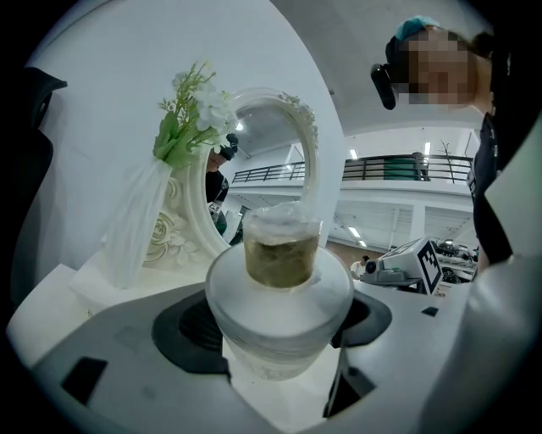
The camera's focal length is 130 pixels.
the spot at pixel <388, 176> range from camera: 2.34 m
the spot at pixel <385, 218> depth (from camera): 2.86 m
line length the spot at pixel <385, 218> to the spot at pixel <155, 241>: 4.27 m
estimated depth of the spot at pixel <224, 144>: 0.23 m
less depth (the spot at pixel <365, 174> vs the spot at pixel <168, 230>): The spot at pixel <168, 230>
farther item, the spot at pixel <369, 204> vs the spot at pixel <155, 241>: The spot at pixel <369, 204>
